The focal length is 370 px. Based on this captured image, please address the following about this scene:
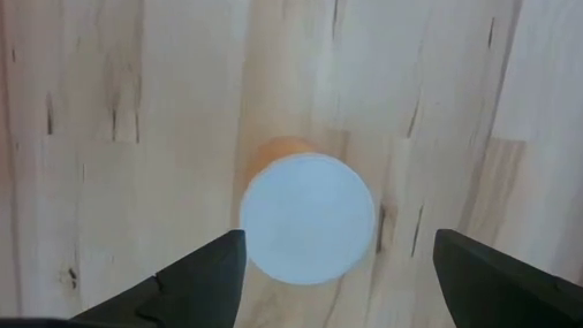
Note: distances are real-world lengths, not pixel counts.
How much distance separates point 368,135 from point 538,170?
102mm

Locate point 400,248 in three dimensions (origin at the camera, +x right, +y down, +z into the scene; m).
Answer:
(0.060, 0.046, 0.201)

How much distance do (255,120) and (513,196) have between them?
5.84 inches

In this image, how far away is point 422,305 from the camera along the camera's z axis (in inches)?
8.29

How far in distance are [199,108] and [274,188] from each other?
7.5cm

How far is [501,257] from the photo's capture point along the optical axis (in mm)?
82

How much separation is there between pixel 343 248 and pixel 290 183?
29 millimetres

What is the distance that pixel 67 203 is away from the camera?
6.89 inches

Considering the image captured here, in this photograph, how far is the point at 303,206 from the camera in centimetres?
11.9

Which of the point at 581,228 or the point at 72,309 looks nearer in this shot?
the point at 72,309

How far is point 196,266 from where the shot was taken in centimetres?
7.9

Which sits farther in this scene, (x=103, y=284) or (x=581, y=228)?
(x=581, y=228)

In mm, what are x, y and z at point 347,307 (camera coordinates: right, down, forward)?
(31, 81, 205)

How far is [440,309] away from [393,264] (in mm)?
45

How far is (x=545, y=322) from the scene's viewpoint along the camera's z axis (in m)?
0.060

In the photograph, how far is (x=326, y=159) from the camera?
0.118 metres

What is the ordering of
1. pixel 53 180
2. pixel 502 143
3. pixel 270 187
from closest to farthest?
pixel 270 187 < pixel 53 180 < pixel 502 143

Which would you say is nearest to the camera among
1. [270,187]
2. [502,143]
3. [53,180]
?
[270,187]

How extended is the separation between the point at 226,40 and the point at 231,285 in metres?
0.116

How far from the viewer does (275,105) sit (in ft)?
0.583

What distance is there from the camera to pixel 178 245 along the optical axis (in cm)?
18.6

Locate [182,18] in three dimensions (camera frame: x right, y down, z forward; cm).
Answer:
(-4.7, -6.3, 16.5)
